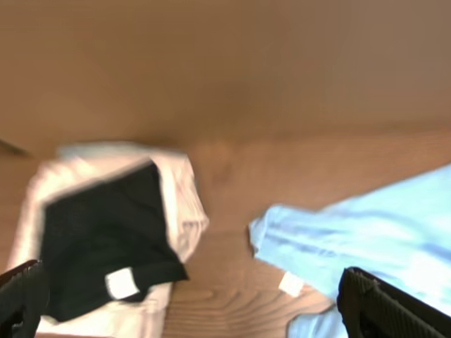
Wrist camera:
(1) Along the approach direction, how far is the black garment seen at (105, 238) past the fingertips (centimetres)? Number only.
Solution: 24.4
(2) How much must you move, and which ways, to put your fingers on the pale beige garment seen at (122, 319) (centimetres)? Number only. Use signs: + is right and down and forward.
Solution: -9.4, 27.4, 19.5
(3) Must the jaws be moved left so they line up with the small tag seen at (122, 287)?
Solution: yes
(4) The black garment seen at (105, 238) — left of the gripper or not?
Solution: yes
(5) In the wrist camera, up or down from the end effector centerline, how far is the small tag seen at (122, 287) (centimetres)? Number only. Use signs: + is down.
Solution: 22.1
(6) how far in front of the tool tip is the small tag seen at (122, 287), along the approach
Answer in centimetres. Number only.
Solution: 19.9
